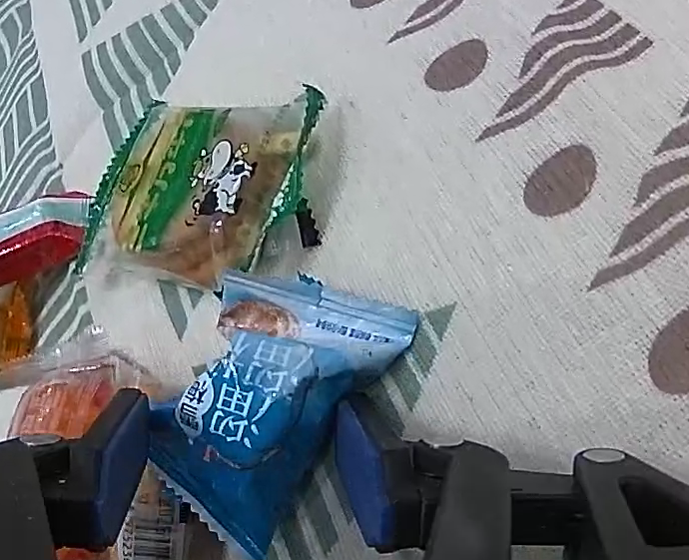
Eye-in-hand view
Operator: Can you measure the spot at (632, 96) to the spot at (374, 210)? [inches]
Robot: about 2.7in
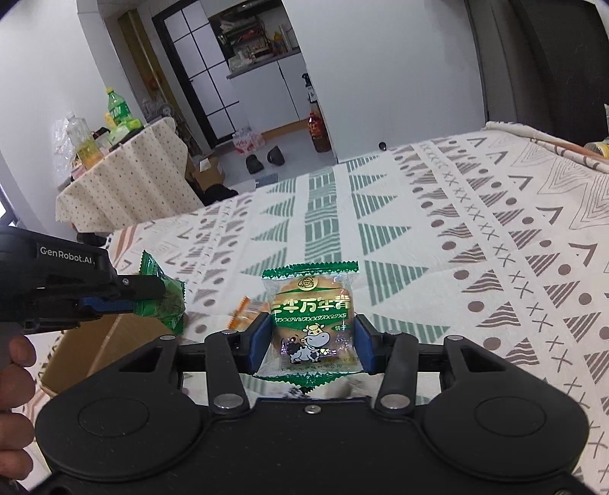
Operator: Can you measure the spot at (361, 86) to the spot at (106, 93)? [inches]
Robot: about 59.9in
